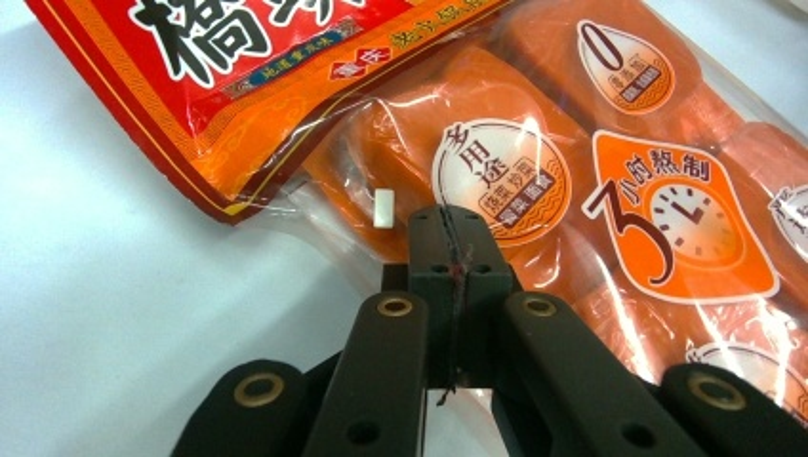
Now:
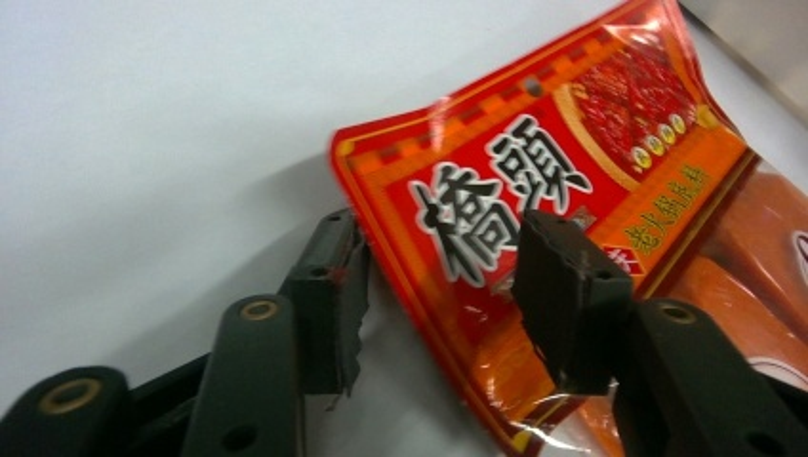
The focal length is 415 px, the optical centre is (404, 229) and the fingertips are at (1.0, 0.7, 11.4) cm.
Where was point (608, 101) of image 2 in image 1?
out of view
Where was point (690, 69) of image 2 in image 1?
out of view
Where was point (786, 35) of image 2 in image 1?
out of view
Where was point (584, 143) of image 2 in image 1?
out of view
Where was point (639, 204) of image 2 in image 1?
[419, 15]
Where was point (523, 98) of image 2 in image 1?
out of view
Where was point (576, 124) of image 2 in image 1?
out of view
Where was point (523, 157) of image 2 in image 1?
out of view
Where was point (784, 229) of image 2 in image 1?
[570, 18]
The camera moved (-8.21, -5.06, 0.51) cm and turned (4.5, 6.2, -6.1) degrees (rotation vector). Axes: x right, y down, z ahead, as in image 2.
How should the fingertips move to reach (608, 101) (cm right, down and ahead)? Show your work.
Match in image 1: out of view, so can't triangulate
Depth by eye ~ 15.3 cm
Right of the camera = (x - centre x) * depth / focal length = (608 - 404) * 15.3 / 415 = 7.5 cm
Down from the camera = (y - centre y) * depth / focal length = (101 - 229) * 15.3 / 415 = -4.7 cm
From the fingertips = (right, down, depth) - fingertips = (7.5, -4.7, 15.3) - (1.0, 0.7, 11.4) = (6.5, -5.4, 3.9) cm
Between the fingers? no
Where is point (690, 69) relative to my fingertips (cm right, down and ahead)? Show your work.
Match in image 1: out of view, so can't triangulate
Depth by eye ~ 18.0 cm
Right of the camera ~ 12.6 cm
Down from the camera ~ -7.0 cm
From the fingertips = (right, down, depth) - fingertips = (12.6, -7.0, 18.0) - (1.0, 0.7, 11.4) = (11.6, -7.7, 6.6) cm
Between the fingers? no
